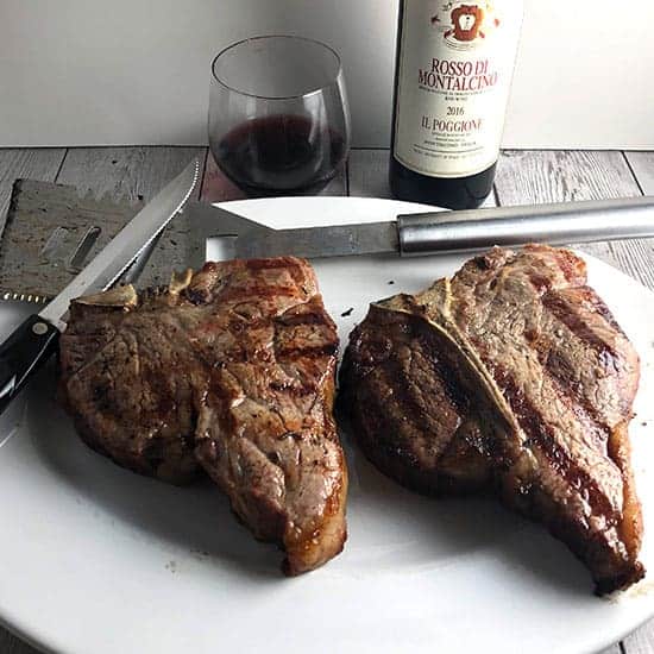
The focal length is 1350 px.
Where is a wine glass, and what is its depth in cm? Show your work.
Pixel: (278, 115)
Edges: (270, 36), (287, 194)
Apparent span = sqrt((287 - 270)^2 + (194 - 36)^2) = 159 px
True span ≈ 10.3 cm
Depth = focal length * true span / apparent span = 1350 * 10.3 / 159 = 87.5 cm
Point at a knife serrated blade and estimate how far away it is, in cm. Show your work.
Pixel: (126, 244)
Edges: (48, 321), (199, 171)
Apparent span = sqrt((199 - 48)^2 + (321 - 171)^2) = 213 px
True span ≈ 12.3 cm
Depth = focal length * true span / apparent span = 1350 * 12.3 / 213 = 78.0 cm
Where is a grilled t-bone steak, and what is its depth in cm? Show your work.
Pixel: (507, 400)
Edges: (392, 297), (642, 568)
Apparent span = sqrt((642 - 392)^2 + (568 - 297)^2) = 369 px
True span ≈ 18.8 cm
Depth = focal length * true span / apparent span = 1350 * 18.8 / 369 = 68.8 cm
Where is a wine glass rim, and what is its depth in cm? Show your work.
Pixel: (277, 37)
Edges: (212, 68), (341, 65)
Apparent span = sqrt((341 - 212)^2 + (68 - 65)^2) = 129 px
True span ≈ 8.5 cm
Depth = focal length * true span / apparent span = 1350 * 8.5 / 129 = 89.0 cm
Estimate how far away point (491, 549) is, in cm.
67.3
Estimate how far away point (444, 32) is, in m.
0.804
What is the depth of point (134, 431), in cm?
67.9
